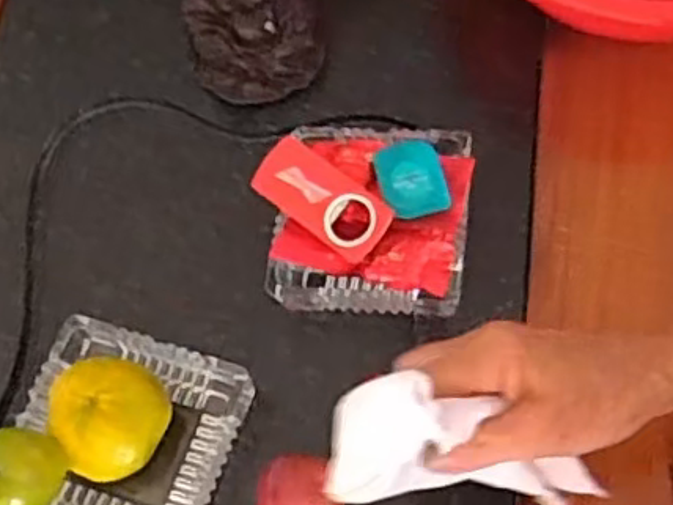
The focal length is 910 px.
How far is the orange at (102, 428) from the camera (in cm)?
53.5
